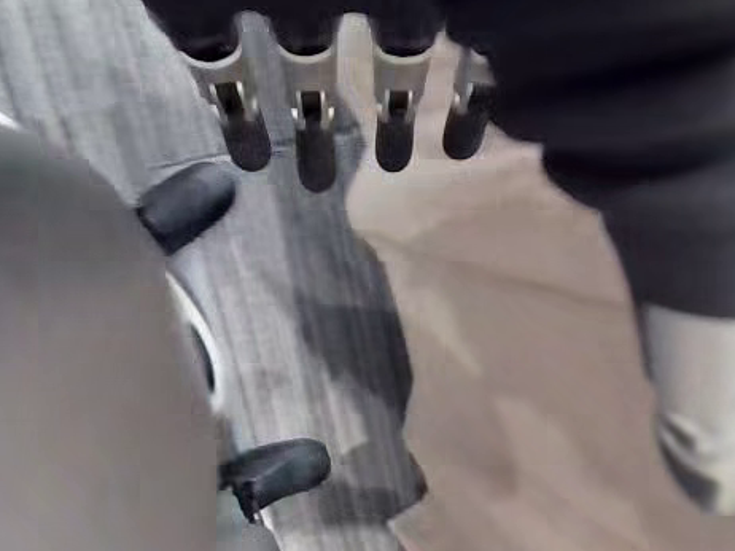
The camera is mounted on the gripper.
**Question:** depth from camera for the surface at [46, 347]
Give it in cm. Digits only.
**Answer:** 17.9

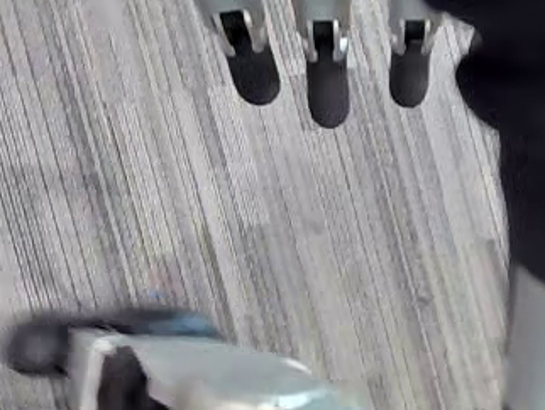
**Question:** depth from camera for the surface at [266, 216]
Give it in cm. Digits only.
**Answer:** 64.0

